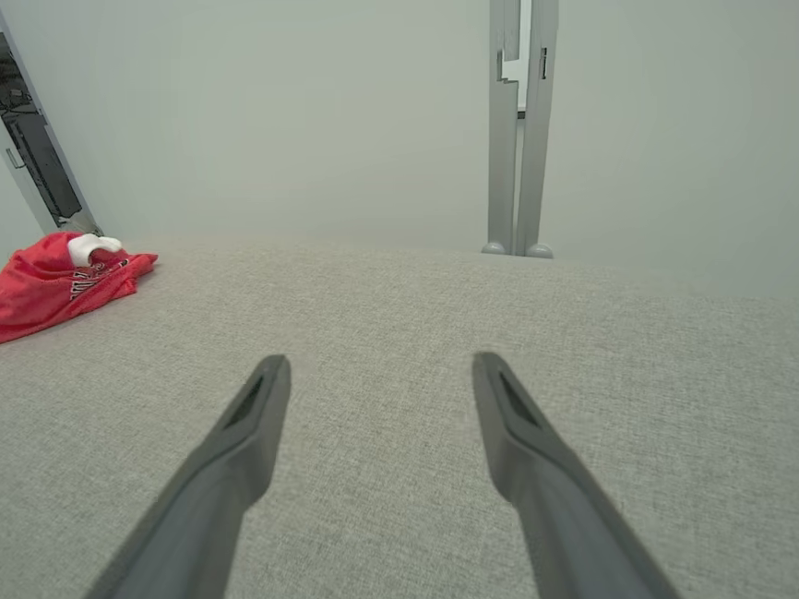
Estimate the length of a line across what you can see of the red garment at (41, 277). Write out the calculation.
Real span ≈ 6.6 cm
Edge pixels: (29, 248), (59, 322)
Span in the image = √((59 - 29)² + (322 - 248)²) = 80 px
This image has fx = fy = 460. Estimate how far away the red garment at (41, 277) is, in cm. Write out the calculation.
Distance from the camera = focal length × real span / span in the image = 460 × 6.6 / 80 = 38.0 cm
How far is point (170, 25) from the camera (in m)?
0.763
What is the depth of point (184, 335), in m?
0.347
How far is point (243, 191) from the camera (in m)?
0.890
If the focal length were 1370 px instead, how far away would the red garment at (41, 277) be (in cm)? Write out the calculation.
Distance from the camera = focal length × real span / span in the image = 1370 × 6.6 / 80 = 113.0 cm
